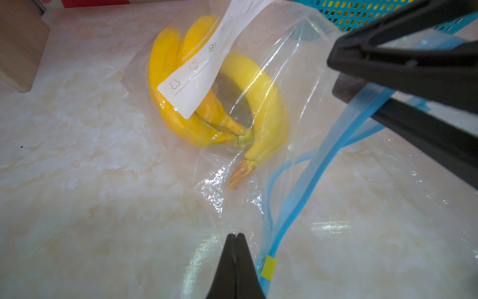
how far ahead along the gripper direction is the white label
9.8 cm
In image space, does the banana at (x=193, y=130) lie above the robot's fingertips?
yes
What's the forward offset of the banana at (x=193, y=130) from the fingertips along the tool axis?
10.3 cm
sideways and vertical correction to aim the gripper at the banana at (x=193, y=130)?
4.5 cm left; 2.3 cm up
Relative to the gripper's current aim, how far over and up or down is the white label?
4.7 cm left; 6.3 cm up
